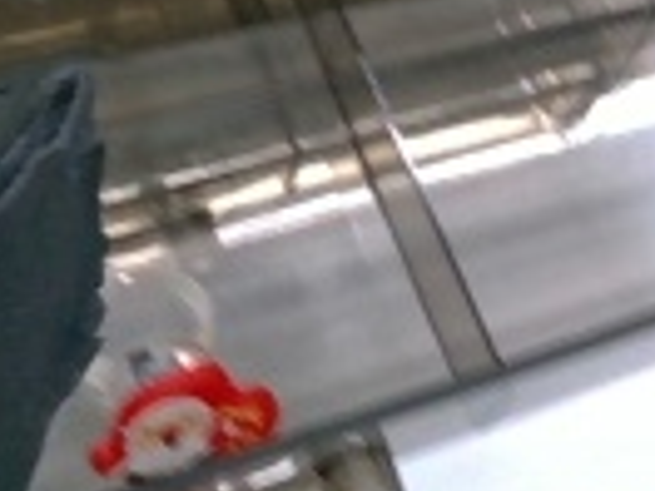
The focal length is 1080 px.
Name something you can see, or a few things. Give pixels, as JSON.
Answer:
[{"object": "box", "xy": [325, 47]}]

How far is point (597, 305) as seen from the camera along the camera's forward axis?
211 millimetres

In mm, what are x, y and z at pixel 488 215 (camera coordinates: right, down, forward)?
(33, -6, 217)

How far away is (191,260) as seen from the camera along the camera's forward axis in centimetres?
20.5

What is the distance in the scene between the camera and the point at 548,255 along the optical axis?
215 millimetres

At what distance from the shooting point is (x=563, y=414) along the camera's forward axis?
0.202 m

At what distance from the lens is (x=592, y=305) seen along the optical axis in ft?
0.691

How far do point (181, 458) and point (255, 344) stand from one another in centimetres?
6.0

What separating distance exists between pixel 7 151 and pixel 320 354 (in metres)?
0.120

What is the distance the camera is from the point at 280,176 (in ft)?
0.704

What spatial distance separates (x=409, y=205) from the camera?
21.5 centimetres

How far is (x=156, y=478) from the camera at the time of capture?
0.136 metres

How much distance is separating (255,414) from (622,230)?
10.6 centimetres

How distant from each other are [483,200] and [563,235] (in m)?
0.017

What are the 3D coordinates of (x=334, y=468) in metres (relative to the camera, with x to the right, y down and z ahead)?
(0.001, 0.028, 0.139)
